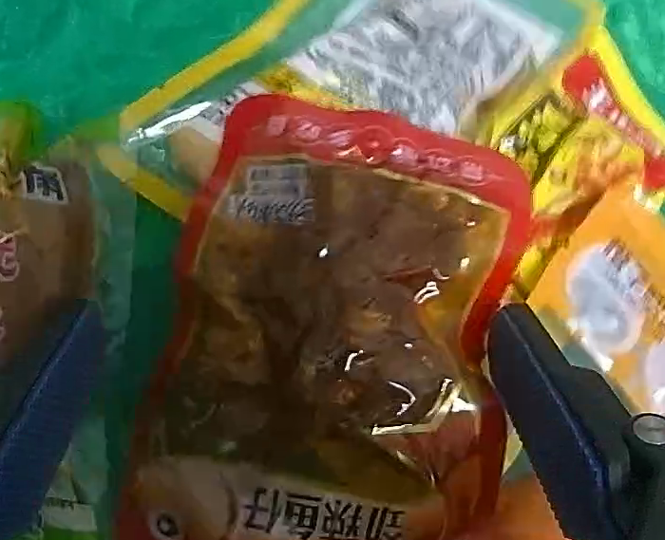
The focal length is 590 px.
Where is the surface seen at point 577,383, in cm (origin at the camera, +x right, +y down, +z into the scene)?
(4.1, 2.0, 9.1)

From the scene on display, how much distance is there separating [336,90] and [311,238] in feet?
0.14

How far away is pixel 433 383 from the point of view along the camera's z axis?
4.42 inches

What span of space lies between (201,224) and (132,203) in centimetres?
2.1

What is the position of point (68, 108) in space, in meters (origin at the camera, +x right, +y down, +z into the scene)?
(-0.074, -0.043, 0.148)

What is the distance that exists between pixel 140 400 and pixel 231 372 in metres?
0.02

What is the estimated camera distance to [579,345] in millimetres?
143

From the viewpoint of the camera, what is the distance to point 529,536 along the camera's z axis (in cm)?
11.6

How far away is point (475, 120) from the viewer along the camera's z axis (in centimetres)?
15.1

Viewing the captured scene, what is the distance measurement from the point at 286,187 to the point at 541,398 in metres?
0.07

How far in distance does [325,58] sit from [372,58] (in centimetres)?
1.3

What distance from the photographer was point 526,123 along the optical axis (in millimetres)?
157

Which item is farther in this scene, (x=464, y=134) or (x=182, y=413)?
(x=464, y=134)

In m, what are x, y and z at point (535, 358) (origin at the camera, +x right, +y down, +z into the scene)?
(0.035, 0.017, 0.099)

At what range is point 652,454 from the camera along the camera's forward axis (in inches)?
2.86

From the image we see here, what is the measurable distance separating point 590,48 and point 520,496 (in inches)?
5.70

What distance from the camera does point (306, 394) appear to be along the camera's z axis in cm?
11.2

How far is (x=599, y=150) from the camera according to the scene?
0.537 ft

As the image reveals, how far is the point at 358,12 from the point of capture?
153 millimetres

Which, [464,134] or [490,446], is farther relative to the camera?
[464,134]
